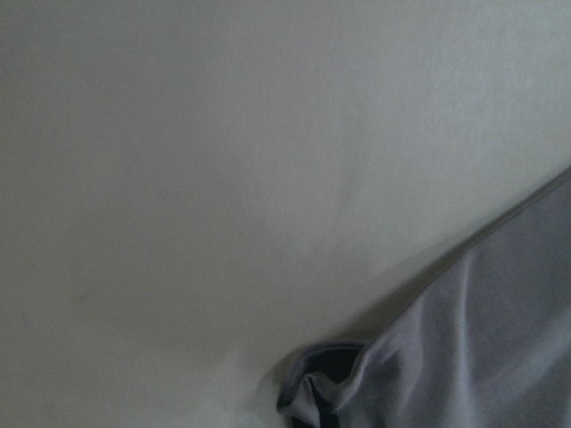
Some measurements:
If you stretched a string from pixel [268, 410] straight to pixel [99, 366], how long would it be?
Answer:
6.4 centimetres
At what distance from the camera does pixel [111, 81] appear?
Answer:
14.9 centimetres
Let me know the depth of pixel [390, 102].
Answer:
16.9 centimetres
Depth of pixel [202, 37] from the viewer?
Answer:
15.5 centimetres
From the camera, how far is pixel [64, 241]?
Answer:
14.5 centimetres
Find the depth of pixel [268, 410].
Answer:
15.8 centimetres
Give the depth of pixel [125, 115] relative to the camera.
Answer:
15.0 centimetres
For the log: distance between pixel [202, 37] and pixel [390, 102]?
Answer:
7.7 centimetres
